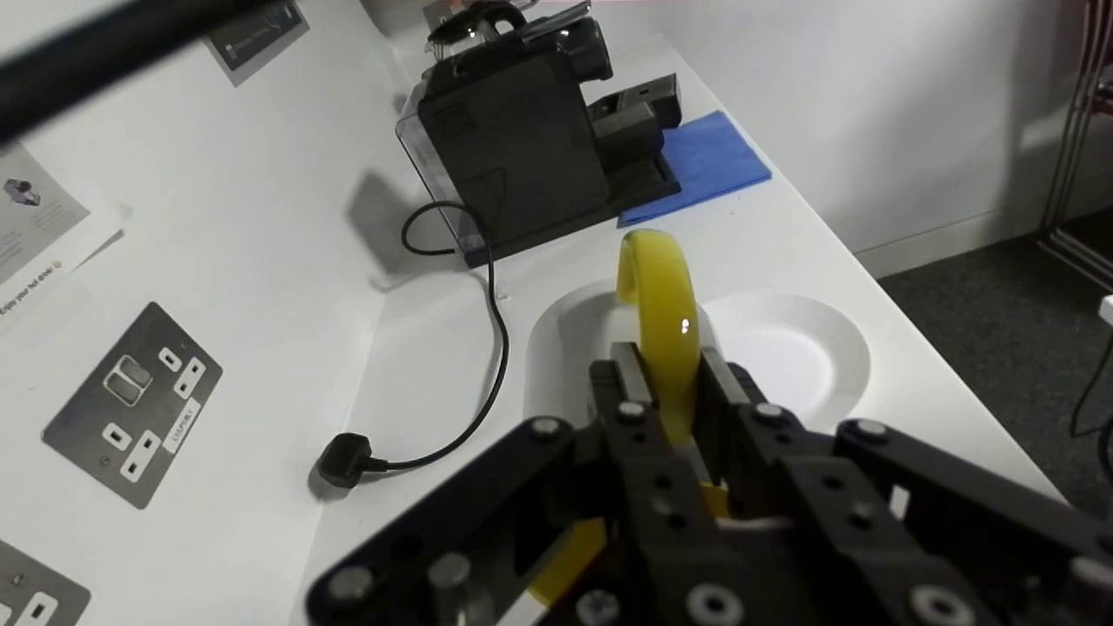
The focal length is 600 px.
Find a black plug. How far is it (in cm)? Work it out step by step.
Position in the image: (345, 459)
Edge pixels: (331, 441), (360, 478)
Apparent span = √((360 - 331)² + (478 - 441)²) = 47 px
Real span ≈ 4.7 cm
Distance = focal length × real span / apparent span = 600 × 4.7 / 47 = 60.0 cm
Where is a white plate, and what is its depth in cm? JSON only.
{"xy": [786, 336], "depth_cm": 54.1}
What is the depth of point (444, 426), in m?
0.620
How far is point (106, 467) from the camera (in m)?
0.405
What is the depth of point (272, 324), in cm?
62.0
